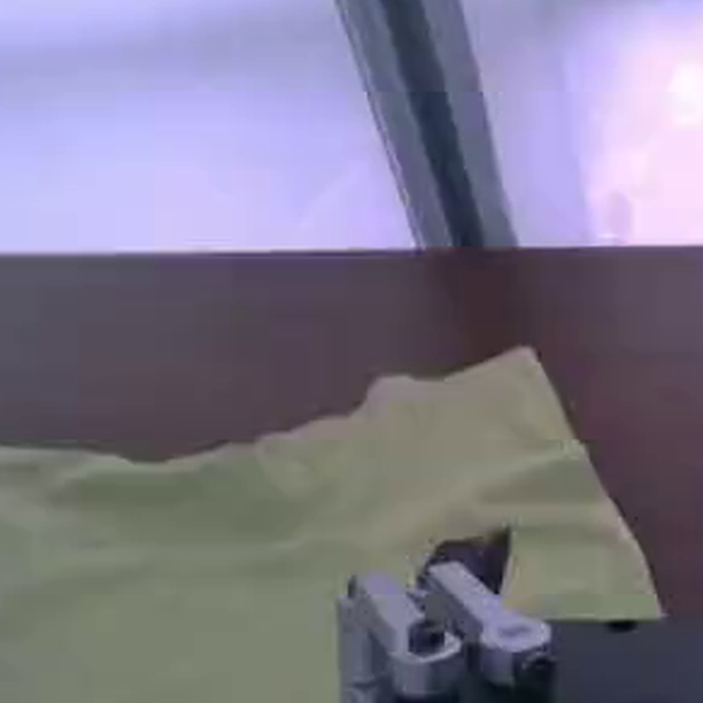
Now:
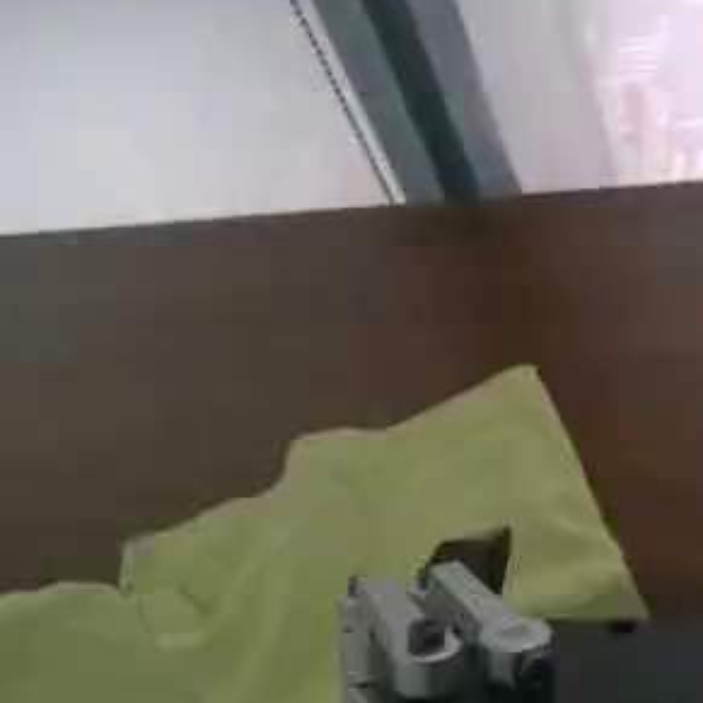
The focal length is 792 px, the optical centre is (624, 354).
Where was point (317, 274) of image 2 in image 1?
[387, 274]
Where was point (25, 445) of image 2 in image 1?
[184, 368]
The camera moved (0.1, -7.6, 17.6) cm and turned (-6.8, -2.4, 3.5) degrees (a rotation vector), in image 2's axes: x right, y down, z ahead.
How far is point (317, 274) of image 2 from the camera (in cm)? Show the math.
Same point in image 1: (387, 274)
Lens distortion: small
Without the rotation = (387, 274) rotated by (6.8, 2.4, -3.5) degrees = (411, 193)
Disparity in x = 411 - 317 = 94 px
Pixels from centre = 411 - 624 = -213 px
Depth = (focal length · move right - pixels from centre · move ahead) / disparity = (792 · 0.1 - (-213) · 17.6) / 94 = (79.2 - (-3748.8)) / 94 = 3828 / 94 = 40.7 cm
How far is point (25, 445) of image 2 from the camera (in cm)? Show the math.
Same point in image 1: (184, 368)
Lens distortion: too large to triangulate
Depth by eye ≈ 35.1 cm
